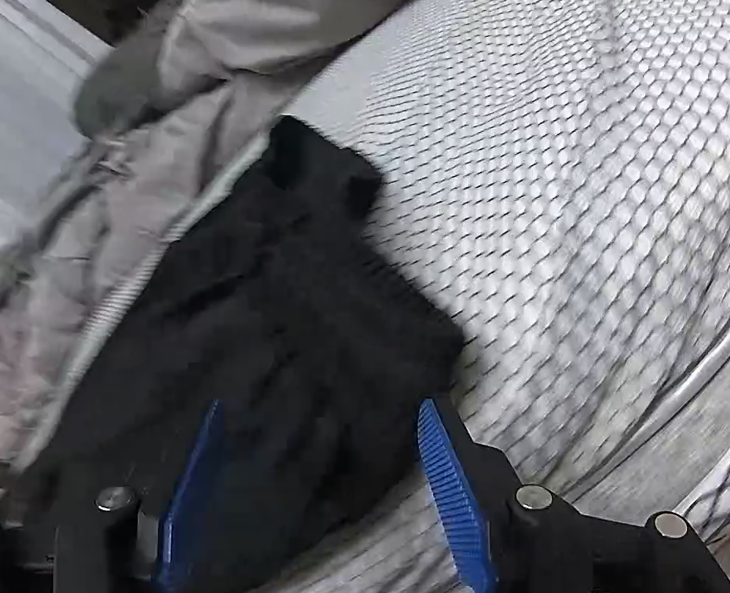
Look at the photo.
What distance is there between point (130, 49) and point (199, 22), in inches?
12.6 inches.
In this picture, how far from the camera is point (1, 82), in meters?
1.606 meters.
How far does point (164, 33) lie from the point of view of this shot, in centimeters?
71.1 centimeters.
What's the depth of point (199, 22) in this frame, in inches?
22.5 inches.
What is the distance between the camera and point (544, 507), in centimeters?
7.7 centimeters.
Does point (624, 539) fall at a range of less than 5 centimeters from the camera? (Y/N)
N.
